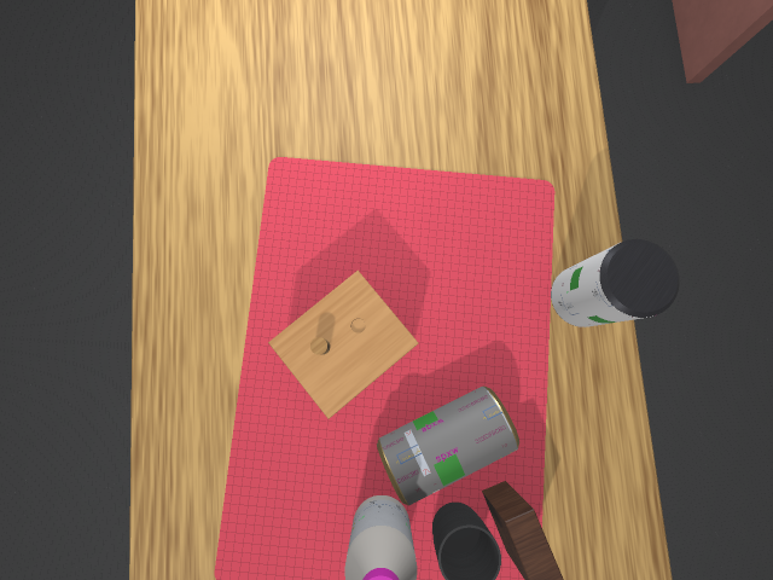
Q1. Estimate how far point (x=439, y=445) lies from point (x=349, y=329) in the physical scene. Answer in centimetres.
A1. 13 centimetres

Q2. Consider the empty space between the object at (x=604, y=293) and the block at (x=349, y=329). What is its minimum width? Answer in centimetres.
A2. 15 centimetres

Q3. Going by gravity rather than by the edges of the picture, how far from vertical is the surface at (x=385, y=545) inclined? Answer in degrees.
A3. 28 degrees

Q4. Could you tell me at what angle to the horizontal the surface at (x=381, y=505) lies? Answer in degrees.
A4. 90 degrees

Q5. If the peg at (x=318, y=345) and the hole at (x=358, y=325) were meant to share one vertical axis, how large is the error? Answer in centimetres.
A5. 4 centimetres

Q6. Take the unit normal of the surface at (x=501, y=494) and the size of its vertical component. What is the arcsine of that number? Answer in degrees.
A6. 0 degrees

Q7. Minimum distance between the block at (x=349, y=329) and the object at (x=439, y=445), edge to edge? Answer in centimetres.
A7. 5 centimetres

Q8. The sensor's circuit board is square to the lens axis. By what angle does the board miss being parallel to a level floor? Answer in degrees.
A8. 8 degrees

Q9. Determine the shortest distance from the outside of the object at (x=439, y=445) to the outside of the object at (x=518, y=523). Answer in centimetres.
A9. 3 centimetres

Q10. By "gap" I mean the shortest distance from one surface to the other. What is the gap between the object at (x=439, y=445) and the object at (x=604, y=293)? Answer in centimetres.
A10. 11 centimetres

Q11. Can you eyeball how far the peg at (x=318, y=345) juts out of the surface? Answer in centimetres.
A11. 2 centimetres

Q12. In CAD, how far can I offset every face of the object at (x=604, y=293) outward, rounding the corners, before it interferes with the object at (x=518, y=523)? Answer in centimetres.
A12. 18 centimetres

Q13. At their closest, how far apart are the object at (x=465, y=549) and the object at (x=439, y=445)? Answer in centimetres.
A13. 2 centimetres

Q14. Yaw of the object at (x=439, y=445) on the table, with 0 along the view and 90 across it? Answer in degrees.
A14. 61 degrees

